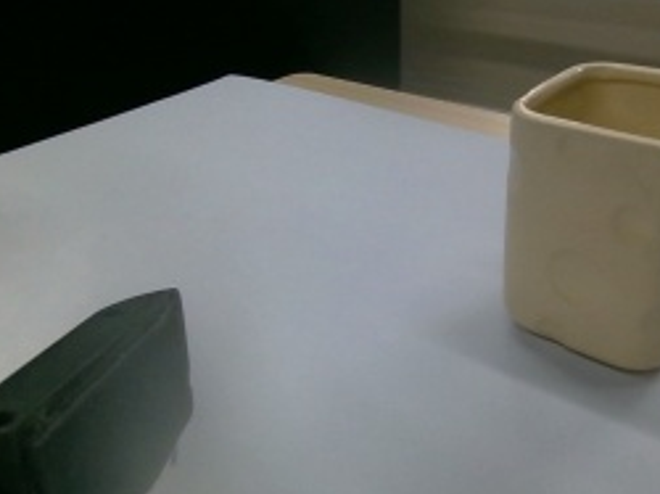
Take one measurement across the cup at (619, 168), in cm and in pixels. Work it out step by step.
Actual span ≈ 12.7 cm
Edge pixels: (567, 343), (649, 70)
Span in the image = √((649 − 567)² + (343 − 70)²) = 285 px
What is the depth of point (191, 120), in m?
0.547
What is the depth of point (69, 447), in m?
0.062
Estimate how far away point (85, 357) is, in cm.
7.0
